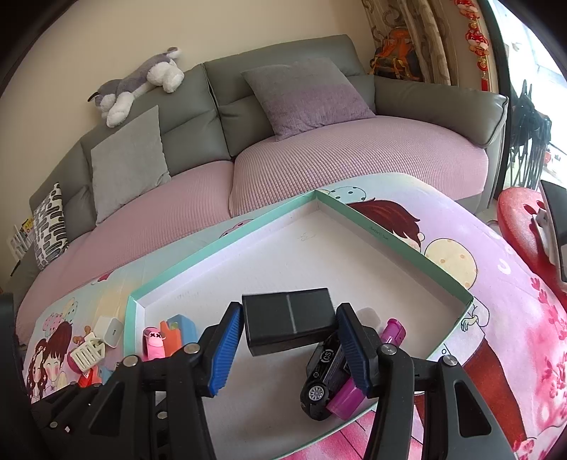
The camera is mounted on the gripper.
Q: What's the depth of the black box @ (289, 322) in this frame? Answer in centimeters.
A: Around 10.3 centimeters
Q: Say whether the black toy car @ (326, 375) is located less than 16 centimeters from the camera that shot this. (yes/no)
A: Yes
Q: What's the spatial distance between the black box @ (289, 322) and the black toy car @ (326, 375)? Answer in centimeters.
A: Around 4.7 centimeters
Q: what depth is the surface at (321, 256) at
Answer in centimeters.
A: Around 23.1 centimeters
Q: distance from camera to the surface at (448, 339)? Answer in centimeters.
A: Around 12.6 centimeters
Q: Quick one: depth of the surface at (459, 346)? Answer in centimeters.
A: Around 11.8 centimeters
